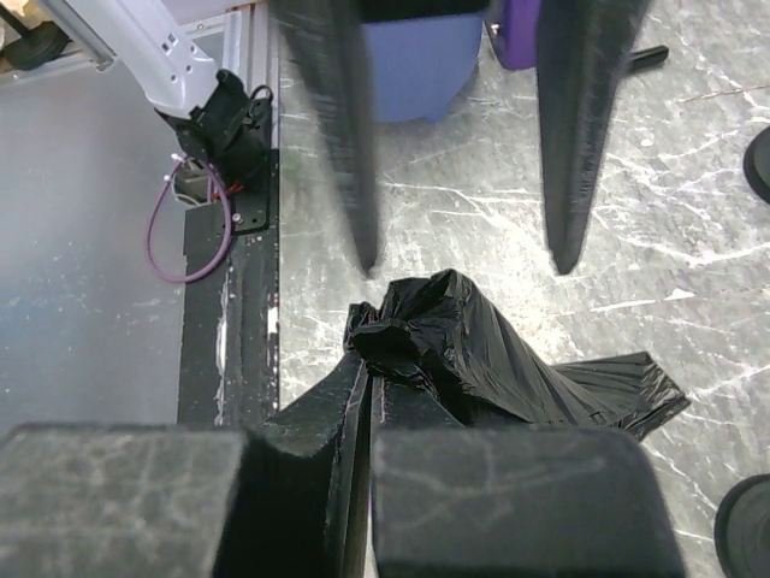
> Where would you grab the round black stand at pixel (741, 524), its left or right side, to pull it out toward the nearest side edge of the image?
right
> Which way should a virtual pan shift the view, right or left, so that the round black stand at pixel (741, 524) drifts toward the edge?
left
